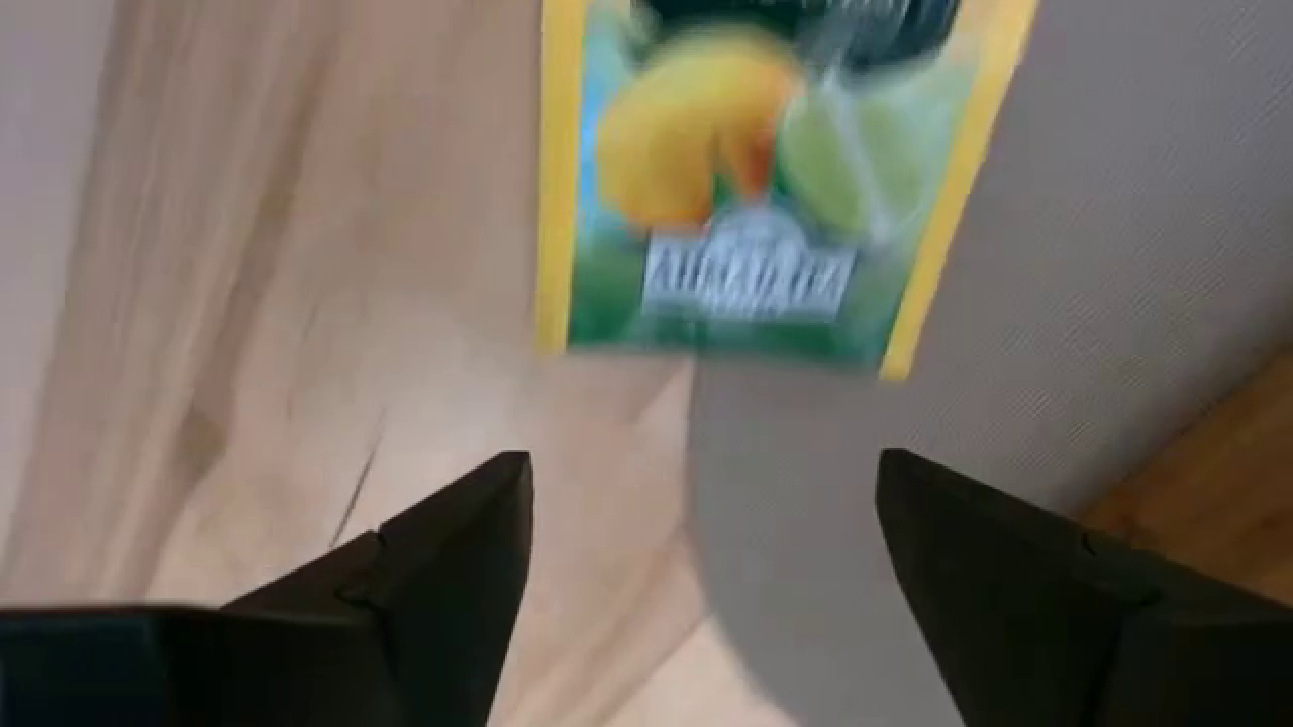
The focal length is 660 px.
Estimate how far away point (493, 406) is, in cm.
11.3
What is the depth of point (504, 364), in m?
0.109
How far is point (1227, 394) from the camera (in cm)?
13.7
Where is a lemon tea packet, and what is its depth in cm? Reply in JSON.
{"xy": [770, 124], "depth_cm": 8.9}
